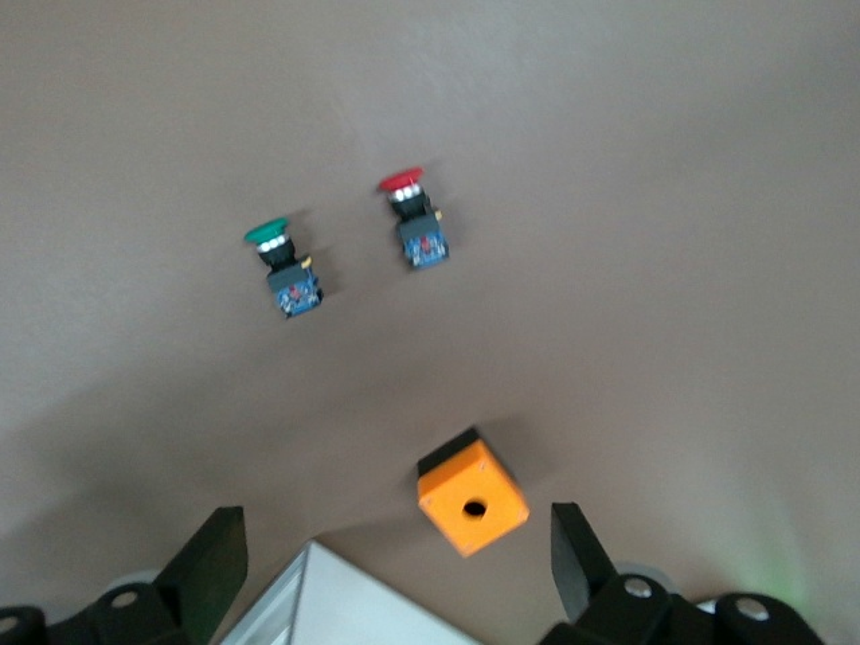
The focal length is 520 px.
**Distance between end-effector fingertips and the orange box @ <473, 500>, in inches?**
13.0

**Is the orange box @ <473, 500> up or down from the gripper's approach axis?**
down

